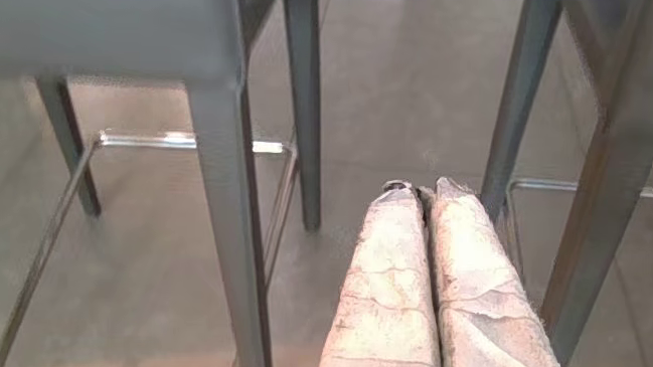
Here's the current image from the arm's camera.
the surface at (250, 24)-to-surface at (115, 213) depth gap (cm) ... 65.3
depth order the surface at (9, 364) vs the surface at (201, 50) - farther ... surface at (9, 364)
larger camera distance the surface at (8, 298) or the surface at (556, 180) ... surface at (556, 180)
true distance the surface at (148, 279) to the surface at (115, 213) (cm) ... 17.4
